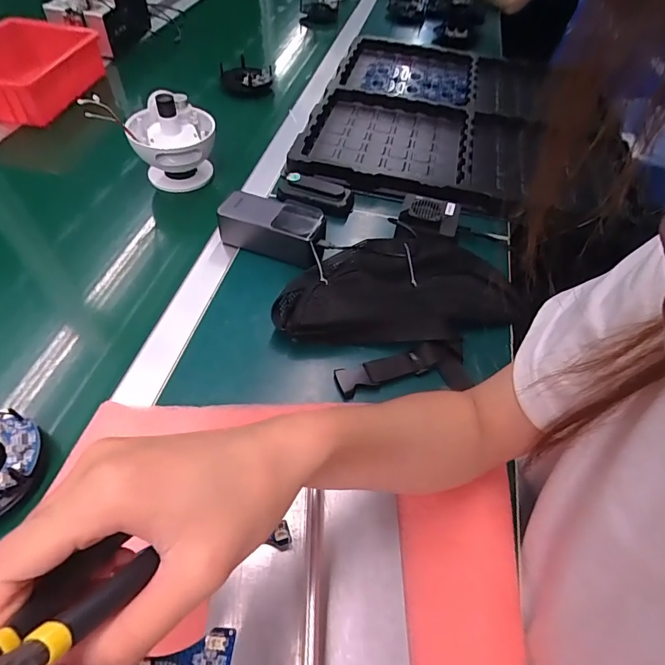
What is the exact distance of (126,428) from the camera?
0.393 meters

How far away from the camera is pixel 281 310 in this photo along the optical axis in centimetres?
48.0

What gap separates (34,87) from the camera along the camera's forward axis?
679 millimetres

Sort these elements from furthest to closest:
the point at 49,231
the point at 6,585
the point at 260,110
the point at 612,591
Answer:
the point at 260,110, the point at 49,231, the point at 612,591, the point at 6,585

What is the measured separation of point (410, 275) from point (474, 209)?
17.1 centimetres

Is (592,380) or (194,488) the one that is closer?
(194,488)

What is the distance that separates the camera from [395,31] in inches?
42.91

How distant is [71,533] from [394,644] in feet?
0.847

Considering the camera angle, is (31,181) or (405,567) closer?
(405,567)

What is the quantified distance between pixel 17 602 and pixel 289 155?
0.628 meters

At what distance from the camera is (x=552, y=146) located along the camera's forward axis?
77.3 centimetres

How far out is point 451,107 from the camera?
823 mm

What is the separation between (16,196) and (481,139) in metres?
0.805

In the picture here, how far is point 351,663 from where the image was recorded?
0.296 meters

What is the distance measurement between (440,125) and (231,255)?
48.4cm

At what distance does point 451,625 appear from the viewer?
32.1cm

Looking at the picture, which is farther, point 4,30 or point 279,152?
point 4,30

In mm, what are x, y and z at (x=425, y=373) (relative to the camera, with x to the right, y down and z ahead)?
(99, 44, 462)

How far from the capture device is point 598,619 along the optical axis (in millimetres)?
245

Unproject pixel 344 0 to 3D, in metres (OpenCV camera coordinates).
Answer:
(0.036, -0.975, 1.284)

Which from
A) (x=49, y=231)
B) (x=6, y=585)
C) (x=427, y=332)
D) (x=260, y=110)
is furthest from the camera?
(x=260, y=110)

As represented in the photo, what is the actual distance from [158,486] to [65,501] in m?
0.030

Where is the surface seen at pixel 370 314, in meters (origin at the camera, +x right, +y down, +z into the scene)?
(0.042, -0.020, 0.484)
